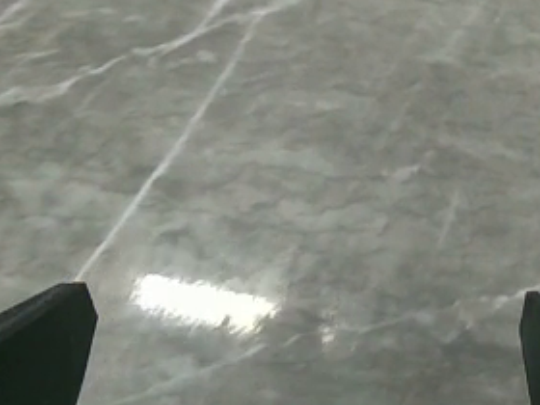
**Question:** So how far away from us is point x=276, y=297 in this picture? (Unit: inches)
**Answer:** 13.3 in.

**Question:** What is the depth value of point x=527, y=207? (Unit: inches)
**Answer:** 13.4 in.

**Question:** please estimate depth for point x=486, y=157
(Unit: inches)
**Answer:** 13.6 in.

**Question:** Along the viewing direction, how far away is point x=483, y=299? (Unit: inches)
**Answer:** 13.2 in.

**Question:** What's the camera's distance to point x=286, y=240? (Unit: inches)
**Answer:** 13.4 in.

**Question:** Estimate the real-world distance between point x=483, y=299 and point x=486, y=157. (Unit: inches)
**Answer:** 2.6 in.

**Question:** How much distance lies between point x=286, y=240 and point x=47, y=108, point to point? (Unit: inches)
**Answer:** 4.9 in.

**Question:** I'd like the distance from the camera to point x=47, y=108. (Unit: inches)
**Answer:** 13.9 in.

